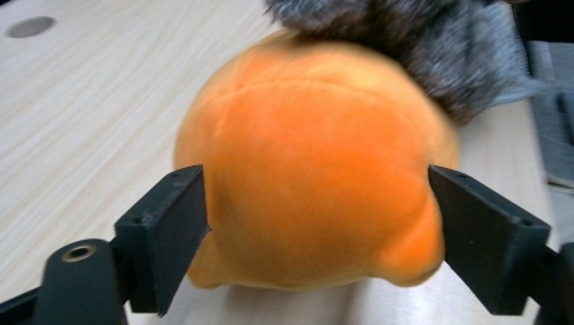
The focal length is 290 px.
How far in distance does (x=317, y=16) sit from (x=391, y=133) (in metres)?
0.046

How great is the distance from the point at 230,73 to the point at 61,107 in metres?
0.238

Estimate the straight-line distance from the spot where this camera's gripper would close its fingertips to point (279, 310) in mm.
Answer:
78

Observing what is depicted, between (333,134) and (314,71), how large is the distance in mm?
21

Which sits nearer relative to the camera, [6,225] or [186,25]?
[6,225]

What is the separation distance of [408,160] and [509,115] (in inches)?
8.13

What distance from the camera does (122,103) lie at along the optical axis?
0.828ft

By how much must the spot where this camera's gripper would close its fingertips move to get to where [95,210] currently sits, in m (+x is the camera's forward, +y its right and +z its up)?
(0.076, -0.134, -0.024)

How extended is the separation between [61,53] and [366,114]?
1.177 ft

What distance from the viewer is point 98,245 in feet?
0.200

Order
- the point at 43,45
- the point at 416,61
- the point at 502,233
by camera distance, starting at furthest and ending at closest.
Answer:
the point at 43,45 → the point at 416,61 → the point at 502,233

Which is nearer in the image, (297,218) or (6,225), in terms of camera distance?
(297,218)

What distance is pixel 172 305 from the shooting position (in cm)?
15.3

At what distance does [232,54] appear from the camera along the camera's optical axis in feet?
0.952

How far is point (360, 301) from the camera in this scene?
0.151 m

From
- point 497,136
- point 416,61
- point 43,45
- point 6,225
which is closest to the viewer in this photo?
point 416,61

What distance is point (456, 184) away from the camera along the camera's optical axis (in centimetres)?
7.8

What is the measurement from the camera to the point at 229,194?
88mm

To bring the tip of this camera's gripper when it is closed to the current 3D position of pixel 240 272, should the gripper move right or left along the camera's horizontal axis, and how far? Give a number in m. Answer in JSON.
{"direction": "left", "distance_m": 0.025}

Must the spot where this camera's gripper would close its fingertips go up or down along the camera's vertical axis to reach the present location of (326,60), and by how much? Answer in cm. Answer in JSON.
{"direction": "up", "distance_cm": 4.0}

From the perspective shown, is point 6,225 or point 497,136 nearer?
point 6,225

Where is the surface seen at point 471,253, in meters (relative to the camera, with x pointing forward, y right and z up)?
(0.072, 0.046, -0.023)

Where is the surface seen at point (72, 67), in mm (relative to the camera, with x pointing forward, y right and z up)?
(290, -213, 95)

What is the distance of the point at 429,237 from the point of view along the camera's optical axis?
0.080 meters

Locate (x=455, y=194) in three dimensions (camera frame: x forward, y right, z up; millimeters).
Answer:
(78, 45, -8)

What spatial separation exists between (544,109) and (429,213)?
1450 mm

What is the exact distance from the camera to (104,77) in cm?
27.7
